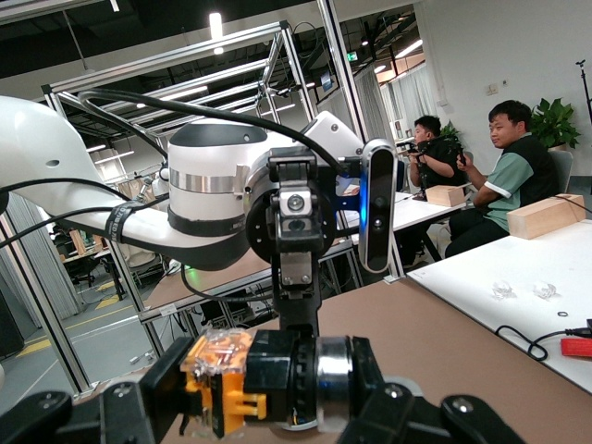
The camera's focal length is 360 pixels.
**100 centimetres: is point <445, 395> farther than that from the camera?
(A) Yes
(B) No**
(B) No

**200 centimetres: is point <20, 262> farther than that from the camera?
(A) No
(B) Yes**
(A) No

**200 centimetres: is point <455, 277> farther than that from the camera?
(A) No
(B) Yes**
(A) No

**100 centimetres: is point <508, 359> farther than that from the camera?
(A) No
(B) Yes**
(A) No

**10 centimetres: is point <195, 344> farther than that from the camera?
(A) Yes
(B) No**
(A) Yes

